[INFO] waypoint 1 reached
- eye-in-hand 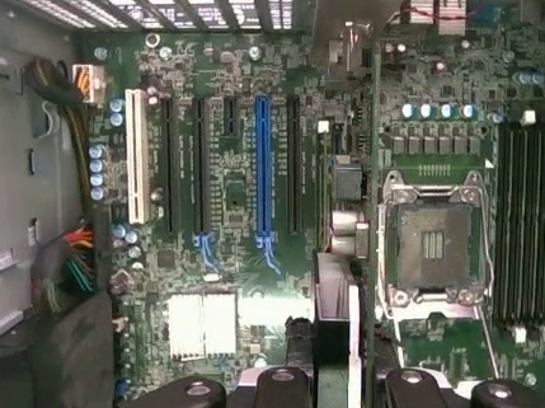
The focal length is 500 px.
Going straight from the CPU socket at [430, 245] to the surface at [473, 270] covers 0.035 m.
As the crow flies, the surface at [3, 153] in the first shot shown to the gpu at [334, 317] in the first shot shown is 0.206 m.
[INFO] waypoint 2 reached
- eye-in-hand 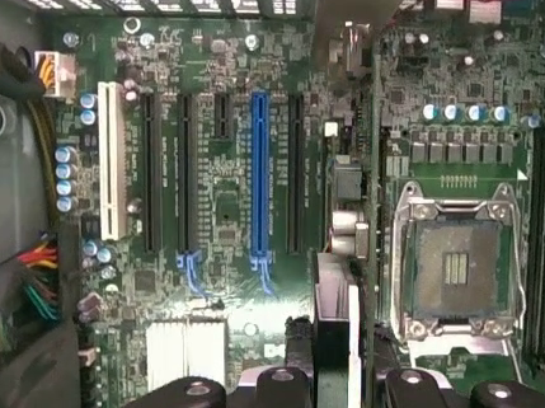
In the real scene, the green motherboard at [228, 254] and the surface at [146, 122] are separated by 0.087 m, point to point.
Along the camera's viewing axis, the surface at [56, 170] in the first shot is 0.311 m out.
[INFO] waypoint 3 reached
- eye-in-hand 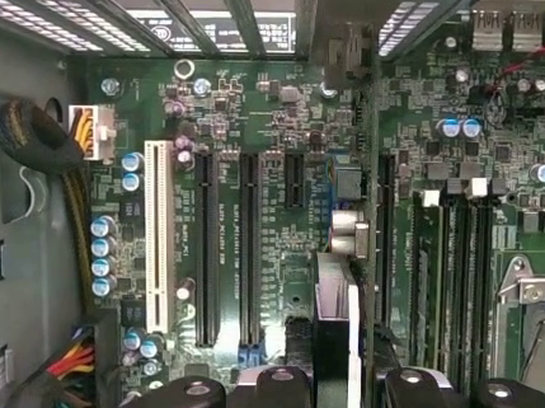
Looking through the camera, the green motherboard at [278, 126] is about 0.232 m away.
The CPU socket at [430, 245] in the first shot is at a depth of 0.338 m.
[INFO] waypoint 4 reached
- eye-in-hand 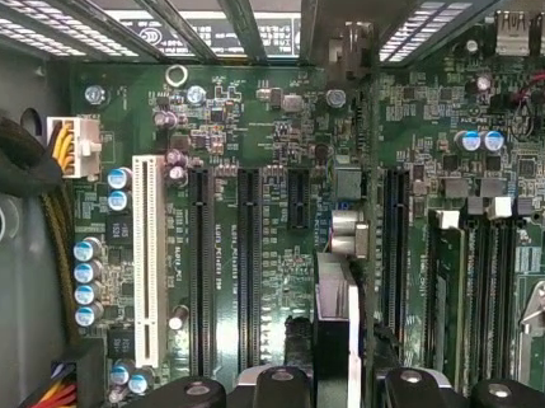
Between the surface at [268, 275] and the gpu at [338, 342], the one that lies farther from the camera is the surface at [268, 275].
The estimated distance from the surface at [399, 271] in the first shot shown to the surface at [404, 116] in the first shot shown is 0.106 m.
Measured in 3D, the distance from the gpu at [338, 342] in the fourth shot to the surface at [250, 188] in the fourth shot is 0.098 m.
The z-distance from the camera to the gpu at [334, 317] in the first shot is 0.128 m.
